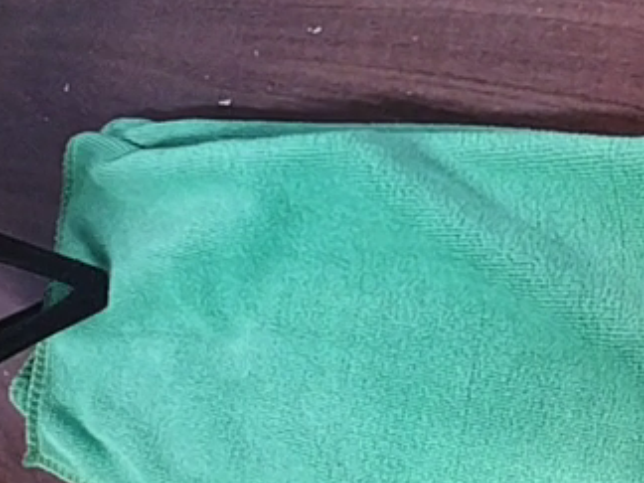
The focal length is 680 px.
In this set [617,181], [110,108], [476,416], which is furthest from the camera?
[110,108]

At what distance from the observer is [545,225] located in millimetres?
166

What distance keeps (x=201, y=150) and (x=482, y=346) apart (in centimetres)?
11.2

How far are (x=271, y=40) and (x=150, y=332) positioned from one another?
12.2cm

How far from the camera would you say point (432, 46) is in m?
0.217

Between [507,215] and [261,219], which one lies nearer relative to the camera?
[507,215]

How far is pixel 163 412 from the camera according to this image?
0.786 feet

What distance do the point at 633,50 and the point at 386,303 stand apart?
10.5 centimetres

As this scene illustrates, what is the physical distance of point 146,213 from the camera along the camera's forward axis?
245mm

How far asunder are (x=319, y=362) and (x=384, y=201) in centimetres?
5.5

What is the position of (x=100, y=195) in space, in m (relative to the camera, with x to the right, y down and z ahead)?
(-0.090, -0.019, 0.265)

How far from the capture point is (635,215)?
153mm

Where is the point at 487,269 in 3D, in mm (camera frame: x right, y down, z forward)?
(44, 7, 175)

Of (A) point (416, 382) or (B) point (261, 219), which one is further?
(B) point (261, 219)

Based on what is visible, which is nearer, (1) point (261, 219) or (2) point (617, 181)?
(2) point (617, 181)

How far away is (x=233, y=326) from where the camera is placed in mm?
227

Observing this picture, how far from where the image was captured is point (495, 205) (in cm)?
17.3

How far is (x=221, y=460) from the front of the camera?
22.1cm

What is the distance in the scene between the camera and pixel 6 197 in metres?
0.354

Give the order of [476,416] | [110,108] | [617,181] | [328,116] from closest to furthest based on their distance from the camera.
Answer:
[617,181]
[476,416]
[328,116]
[110,108]

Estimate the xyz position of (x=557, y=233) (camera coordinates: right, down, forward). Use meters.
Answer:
(0.060, -0.002, 0.165)

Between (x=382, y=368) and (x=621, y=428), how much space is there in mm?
70

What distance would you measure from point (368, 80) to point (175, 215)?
3.23 inches
